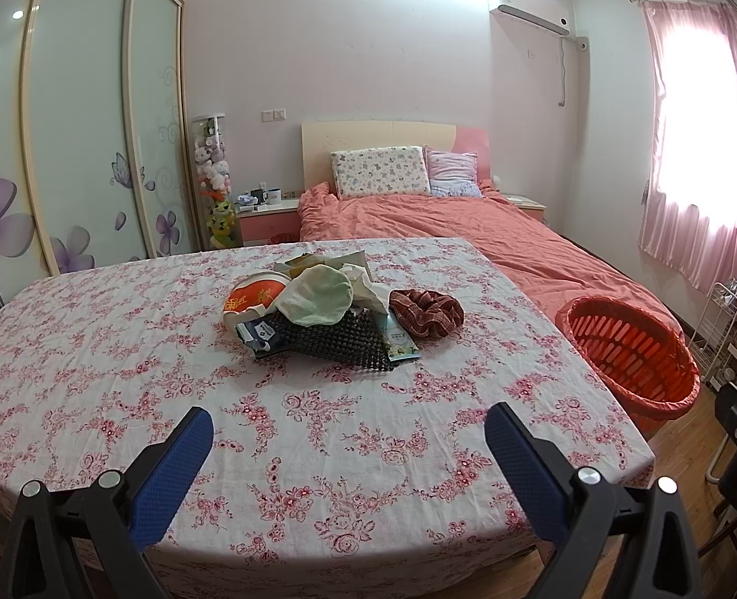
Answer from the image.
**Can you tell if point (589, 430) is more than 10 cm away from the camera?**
Yes.

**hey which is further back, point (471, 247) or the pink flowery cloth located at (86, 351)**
Point (471, 247).

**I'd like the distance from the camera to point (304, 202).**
204.6 cm.

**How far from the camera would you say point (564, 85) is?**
230.3 cm.

